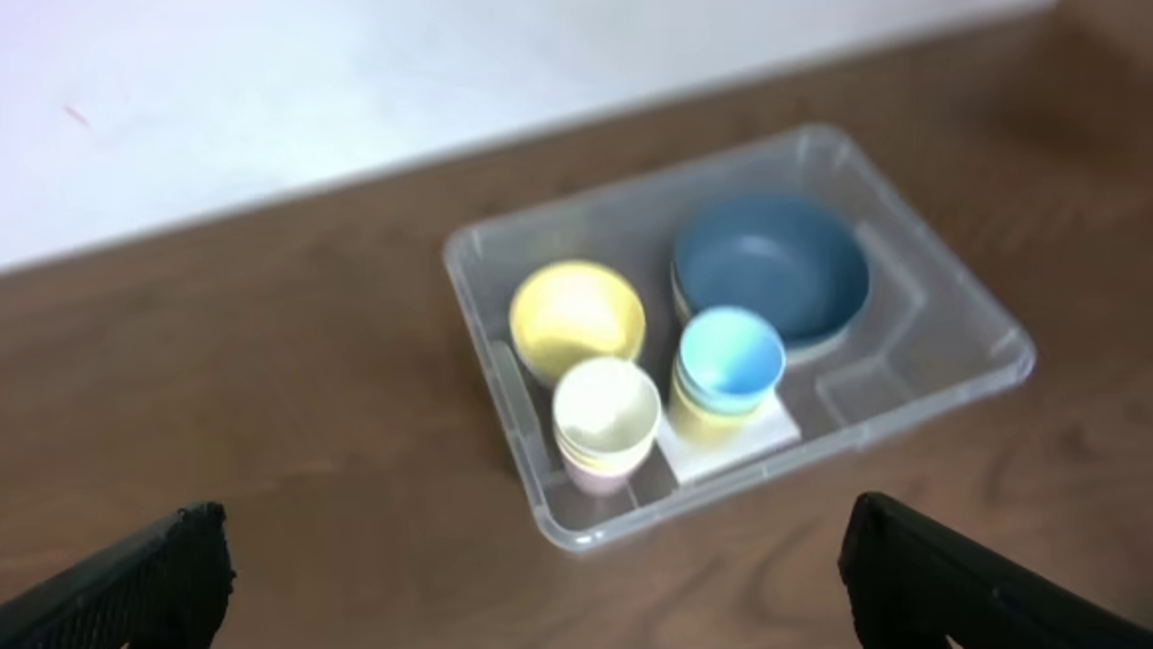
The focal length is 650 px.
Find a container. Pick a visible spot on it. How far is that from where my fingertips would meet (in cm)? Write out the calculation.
Where the fingertips would meet: at (516, 531), depth ≈ 9.5 cm
Container: at (935, 350), depth ≈ 57.4 cm
Ahead = object depth − fingertip depth = 57.4 − 9.5 = 47.9 cm
Right of the fingertips ≈ 37.2 cm
Down from the fingertips ≈ 0.9 cm
Total distance = √(ahead² + right² + down²) = √(47.9² + 37.2² + 0.9²) = 60.7 cm
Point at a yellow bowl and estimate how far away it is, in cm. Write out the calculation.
Position in the image: (578, 314)
Edge pixels: (513, 335), (638, 298)
Size in pixels = √((638 − 513)² + (335 − 298)²) = 130 px
Actual size ≈ 12.2 cm
Distance = focal length × actual size / size in pixels = 650 × 12.2 / 130 = 61.0 cm
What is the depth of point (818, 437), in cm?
58.5
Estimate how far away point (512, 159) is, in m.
0.816
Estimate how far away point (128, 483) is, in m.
0.595
